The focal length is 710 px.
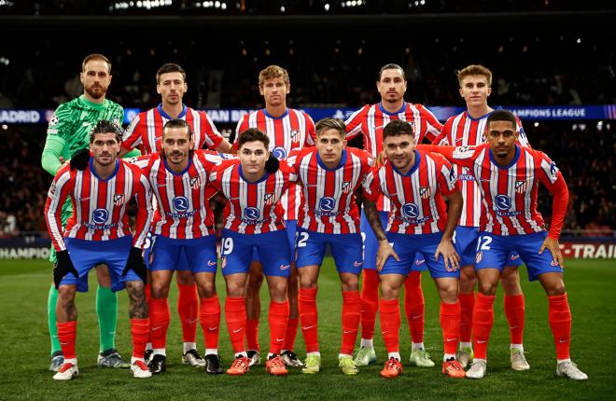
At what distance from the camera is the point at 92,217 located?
5066 millimetres

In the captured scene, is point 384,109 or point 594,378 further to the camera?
point 384,109

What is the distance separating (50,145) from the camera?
553 centimetres

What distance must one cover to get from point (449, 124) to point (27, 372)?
12.4ft

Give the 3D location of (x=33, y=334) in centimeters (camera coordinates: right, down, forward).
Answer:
(-273, 133, 704)

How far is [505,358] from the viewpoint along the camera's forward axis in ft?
18.7

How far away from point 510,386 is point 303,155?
84.8 inches

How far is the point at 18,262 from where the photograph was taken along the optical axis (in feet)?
57.0

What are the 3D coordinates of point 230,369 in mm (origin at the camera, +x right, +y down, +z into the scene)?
(-552, 1200, 5016)

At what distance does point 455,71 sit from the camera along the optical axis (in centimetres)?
2369

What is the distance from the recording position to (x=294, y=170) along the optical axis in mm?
5223

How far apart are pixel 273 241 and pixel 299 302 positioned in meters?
0.49

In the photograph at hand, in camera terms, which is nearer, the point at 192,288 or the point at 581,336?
the point at 192,288

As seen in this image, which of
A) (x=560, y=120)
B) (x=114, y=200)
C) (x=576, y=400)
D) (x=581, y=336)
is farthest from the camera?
(x=560, y=120)

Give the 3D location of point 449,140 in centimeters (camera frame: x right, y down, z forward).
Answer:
(117, -50, 586)

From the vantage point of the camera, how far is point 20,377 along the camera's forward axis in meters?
5.02

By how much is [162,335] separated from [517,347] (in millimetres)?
2638

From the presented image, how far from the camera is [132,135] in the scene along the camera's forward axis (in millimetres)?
5723

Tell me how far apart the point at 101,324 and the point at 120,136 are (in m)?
1.48

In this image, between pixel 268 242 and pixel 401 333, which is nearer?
pixel 268 242

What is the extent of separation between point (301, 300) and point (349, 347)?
48 cm

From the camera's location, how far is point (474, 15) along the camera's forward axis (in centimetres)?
2066

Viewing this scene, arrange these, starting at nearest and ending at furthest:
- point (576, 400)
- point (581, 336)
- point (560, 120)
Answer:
point (576, 400) → point (581, 336) → point (560, 120)
